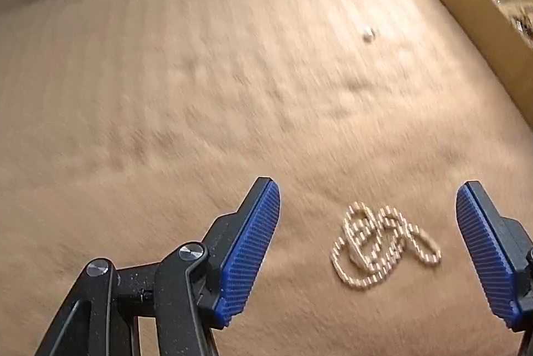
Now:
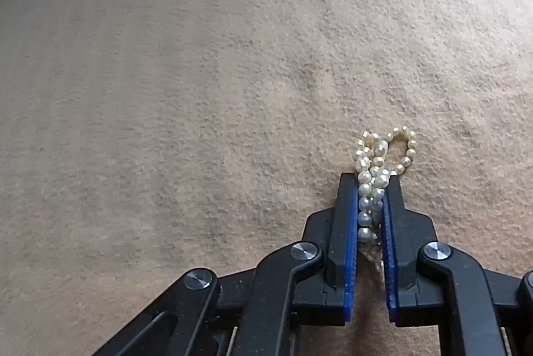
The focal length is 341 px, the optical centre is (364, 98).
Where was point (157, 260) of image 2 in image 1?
[110, 167]
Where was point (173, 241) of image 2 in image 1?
[118, 156]
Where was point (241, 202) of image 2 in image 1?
[152, 132]
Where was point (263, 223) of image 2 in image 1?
[162, 142]
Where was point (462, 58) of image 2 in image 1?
[284, 50]
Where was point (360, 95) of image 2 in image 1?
[218, 75]
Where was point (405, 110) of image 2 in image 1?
[243, 83]
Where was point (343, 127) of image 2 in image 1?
[207, 93]
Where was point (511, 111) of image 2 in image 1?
[310, 81]
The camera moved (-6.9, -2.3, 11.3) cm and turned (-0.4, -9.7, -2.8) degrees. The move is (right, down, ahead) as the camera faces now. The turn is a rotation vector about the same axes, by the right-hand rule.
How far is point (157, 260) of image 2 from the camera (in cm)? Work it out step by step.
Match in image 1: (110, 167)
Lens distortion: too large to triangulate
Depth by eye ≈ 10.2 cm
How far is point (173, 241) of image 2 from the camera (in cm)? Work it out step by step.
Match in image 1: (118, 156)
Lens distortion: too large to triangulate
Depth by eye ≈ 10.7 cm
